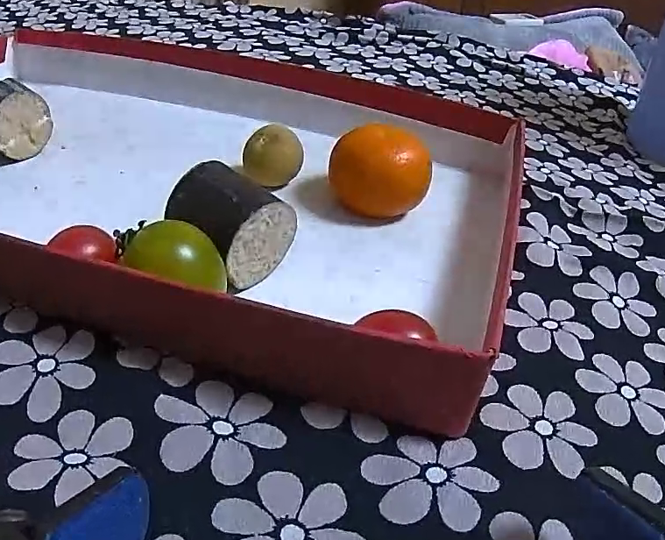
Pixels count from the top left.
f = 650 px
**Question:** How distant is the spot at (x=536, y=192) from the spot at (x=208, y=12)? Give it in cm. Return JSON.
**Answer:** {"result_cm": 43.8}

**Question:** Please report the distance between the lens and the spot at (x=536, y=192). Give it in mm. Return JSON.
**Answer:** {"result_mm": 310}

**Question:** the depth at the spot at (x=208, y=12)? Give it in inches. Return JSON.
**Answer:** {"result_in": 24.2}

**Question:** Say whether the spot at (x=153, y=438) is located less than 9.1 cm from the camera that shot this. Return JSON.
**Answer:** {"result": false}

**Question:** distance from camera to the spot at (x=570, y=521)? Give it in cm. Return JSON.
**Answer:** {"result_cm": 15.7}

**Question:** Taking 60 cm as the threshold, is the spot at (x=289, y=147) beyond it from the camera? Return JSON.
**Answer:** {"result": false}

